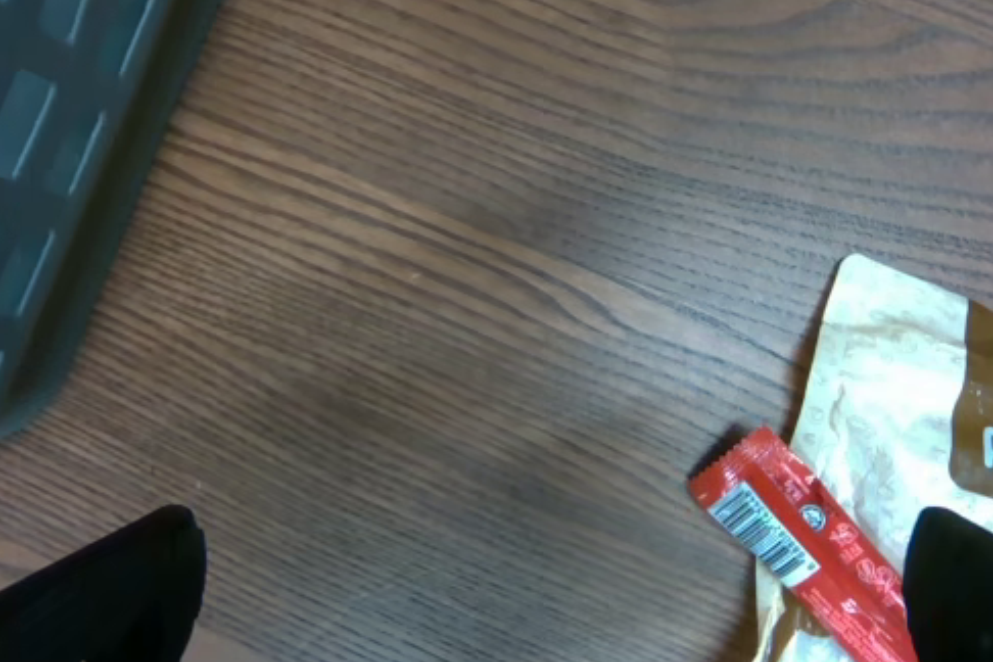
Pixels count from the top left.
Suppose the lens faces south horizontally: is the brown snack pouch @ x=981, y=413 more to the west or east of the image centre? west
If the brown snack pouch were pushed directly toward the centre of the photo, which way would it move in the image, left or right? left
